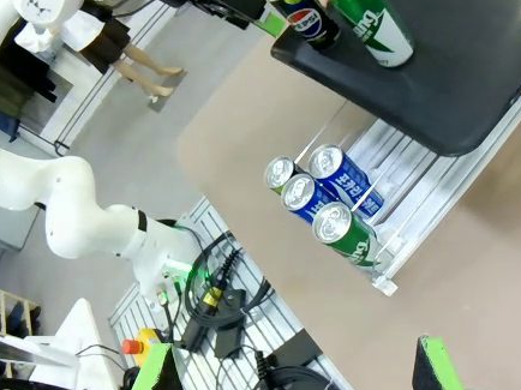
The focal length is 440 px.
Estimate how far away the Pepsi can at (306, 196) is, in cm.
57.4
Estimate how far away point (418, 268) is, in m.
0.58
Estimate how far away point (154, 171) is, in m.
2.82
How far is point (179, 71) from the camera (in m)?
3.20
